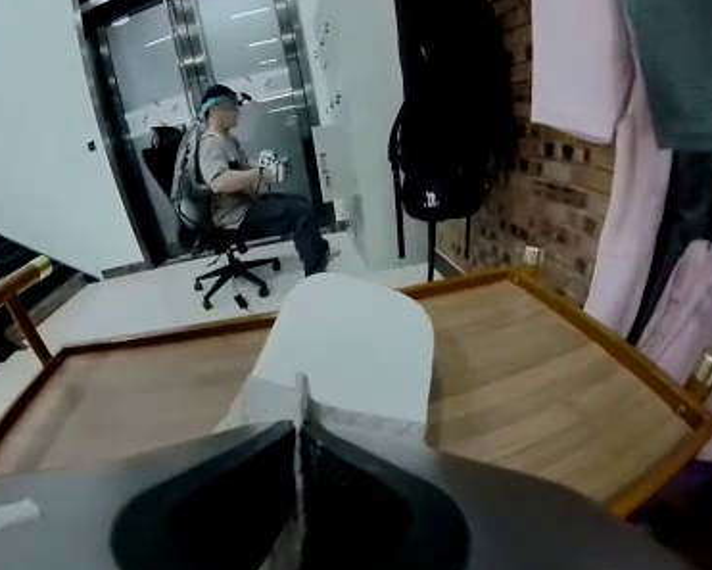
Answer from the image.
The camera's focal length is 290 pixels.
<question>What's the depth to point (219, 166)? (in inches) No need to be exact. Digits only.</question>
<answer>52</answer>
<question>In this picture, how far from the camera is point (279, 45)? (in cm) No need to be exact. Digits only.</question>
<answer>207</answer>
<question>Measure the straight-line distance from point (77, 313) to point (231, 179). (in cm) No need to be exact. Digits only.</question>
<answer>206</answer>
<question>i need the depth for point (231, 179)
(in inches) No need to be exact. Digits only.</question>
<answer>53</answer>
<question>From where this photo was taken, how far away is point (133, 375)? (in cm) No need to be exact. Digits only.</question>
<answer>26</answer>
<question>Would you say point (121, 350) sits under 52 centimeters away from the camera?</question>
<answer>Yes</answer>
